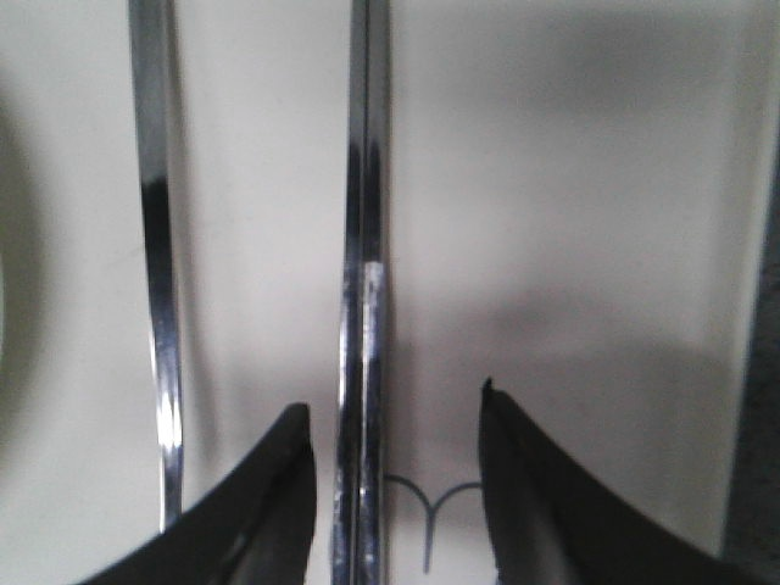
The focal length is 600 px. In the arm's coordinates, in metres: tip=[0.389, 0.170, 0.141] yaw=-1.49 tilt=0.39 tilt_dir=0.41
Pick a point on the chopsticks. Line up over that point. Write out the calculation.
Chopsticks: at (363, 306)
Where the gripper would land: (415, 412)
Error right in the image ~ -0.011 m
Error up in the image ~ 0.026 m
Image right, in the arm's axes = (cos(yaw), sin(yaw)) = (cos(-1.49), sin(-1.49)) = (0.081, -0.997)
Image up, in the arm's axes = (-sin(yaw), cos(yaw)) = (0.997, 0.081)
Move = error right * image right + error up * image up = -0.011 * (0.081, -0.997) + 0.026 * (0.997, 0.081) = (0.025, 0.013) m
Goal = tip + move = (0.389, 0.170) + (0.025, 0.013) = (0.414, 0.183) m
Length of the move = sqrt(0.025**2 + 0.013**2) = 0.028 m
Lined up before moving (within 0.02 m)? 0.028 >= 0.02, so no
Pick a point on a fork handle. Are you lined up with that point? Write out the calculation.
Fork handle: at (156, 269)
Where the gripper would land: (415, 412)
Error right in the image ~ -0.061 m
Error up in the image ~ 0.036 m
Image right, in the arm's axes = (cos(yaw), sin(yaw)) = (cos(-1.49), sin(-1.49)) = (0.081, -0.997)
Image up, in the arm's axes = (-sin(yaw), cos(yaw)) = (0.997, 0.081)
Move = error right * image right + error up * image up = -0.061 * (0.081, -0.997) + 0.036 * (0.997, 0.081) = (0.031, 0.064) m
Goal = tip + move = (0.389, 0.170) + (0.031, 0.064) = (0.420, 0.234) m
Length of the move = sqrt(0.031**2 + 0.064**2) = 0.071 m
Lined up (within 0.02 m)? 0.071 >= 0.02, so no
